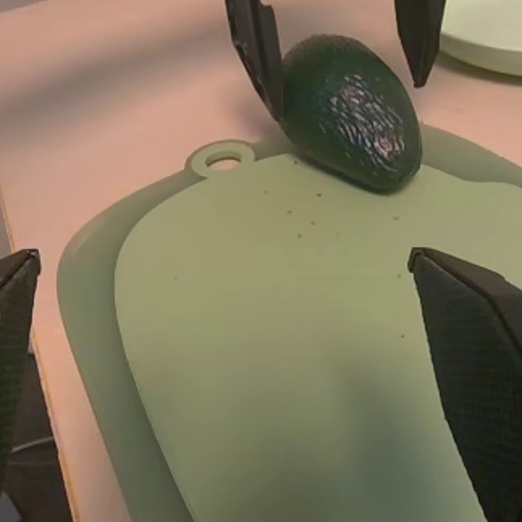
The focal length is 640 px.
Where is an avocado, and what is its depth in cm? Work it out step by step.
Position in the image: (348, 112)
Opposite edges: (307, 157), (393, 71)
Apparent size = √((393 − 307)² + (157 − 71)²) = 122 px
Real size ≈ 5.8 cm
Distance from the camera = focal length × real size ÷ apparent size = 640 × 5.8 ÷ 122 = 30.4 cm
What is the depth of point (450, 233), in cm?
27.2
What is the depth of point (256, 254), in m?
0.29
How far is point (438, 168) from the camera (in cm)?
31.2
